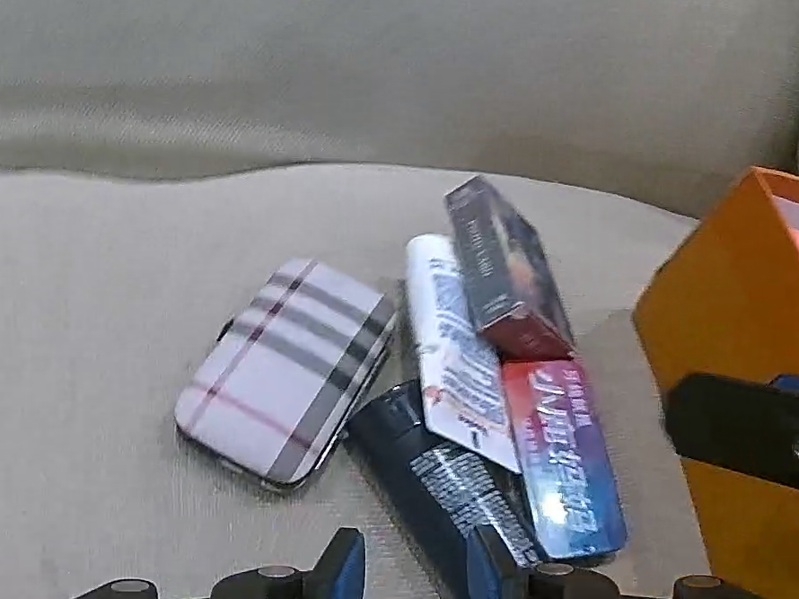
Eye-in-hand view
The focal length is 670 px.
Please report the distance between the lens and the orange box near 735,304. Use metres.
0.273 m

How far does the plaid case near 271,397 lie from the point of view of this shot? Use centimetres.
24.6 cm

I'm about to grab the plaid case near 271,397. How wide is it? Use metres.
0.059 m

